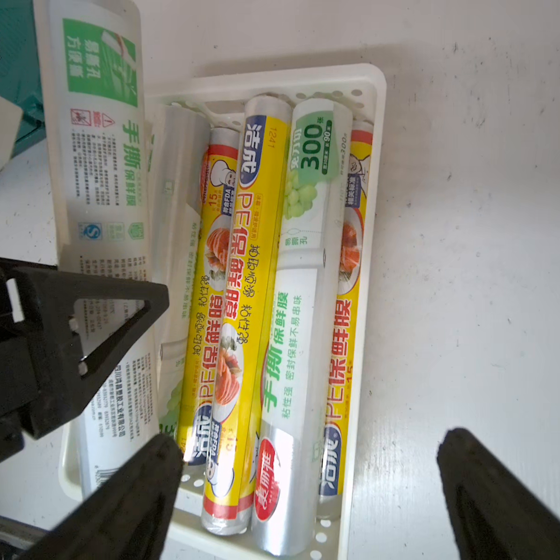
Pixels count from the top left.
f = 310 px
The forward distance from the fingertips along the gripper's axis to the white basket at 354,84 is 20cm.
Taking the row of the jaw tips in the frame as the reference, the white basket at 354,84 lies above it.
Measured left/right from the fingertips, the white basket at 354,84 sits 4cm right.
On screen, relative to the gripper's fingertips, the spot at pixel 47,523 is lower.
